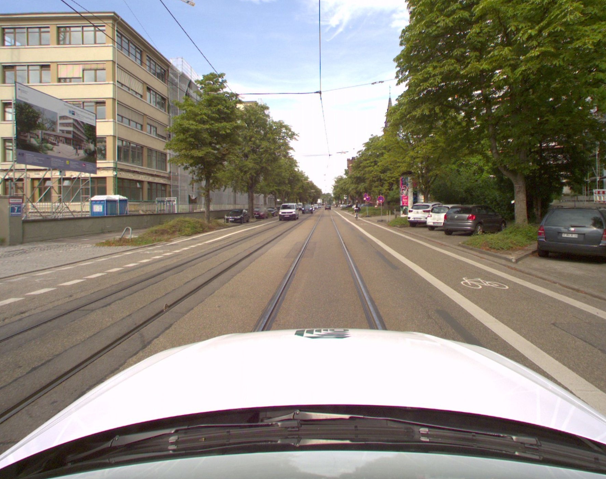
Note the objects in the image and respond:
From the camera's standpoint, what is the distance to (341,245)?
12.5 metres

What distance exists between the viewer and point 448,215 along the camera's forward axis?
1523 cm

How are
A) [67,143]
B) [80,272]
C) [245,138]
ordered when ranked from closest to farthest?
[80,272], [67,143], [245,138]

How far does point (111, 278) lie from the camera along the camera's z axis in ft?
25.1

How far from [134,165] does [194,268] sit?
41.2 m

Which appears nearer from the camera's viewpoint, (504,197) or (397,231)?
(397,231)

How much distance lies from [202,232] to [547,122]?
62.2 feet

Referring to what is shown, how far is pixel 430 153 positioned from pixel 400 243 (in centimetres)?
1336

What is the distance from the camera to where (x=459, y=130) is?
1628 cm

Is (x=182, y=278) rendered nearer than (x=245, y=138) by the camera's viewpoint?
Yes

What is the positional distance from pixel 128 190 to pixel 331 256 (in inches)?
1764

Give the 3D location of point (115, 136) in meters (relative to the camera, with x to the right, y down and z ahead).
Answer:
(-19.30, -10.62, 34.07)

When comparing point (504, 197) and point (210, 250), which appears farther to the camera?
point (504, 197)

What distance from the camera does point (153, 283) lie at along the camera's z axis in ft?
23.2

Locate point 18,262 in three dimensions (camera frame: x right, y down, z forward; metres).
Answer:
(-8.64, 0.65, 10.63)

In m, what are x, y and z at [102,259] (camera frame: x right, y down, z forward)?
(-6.47, 0.58, 11.13)

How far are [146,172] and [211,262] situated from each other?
119 feet

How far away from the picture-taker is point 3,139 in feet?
114

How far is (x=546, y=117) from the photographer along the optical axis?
1374 centimetres

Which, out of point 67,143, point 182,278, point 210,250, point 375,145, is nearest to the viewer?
point 182,278

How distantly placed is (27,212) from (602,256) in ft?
70.3

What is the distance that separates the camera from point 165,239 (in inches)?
675

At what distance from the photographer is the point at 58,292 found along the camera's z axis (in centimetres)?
642
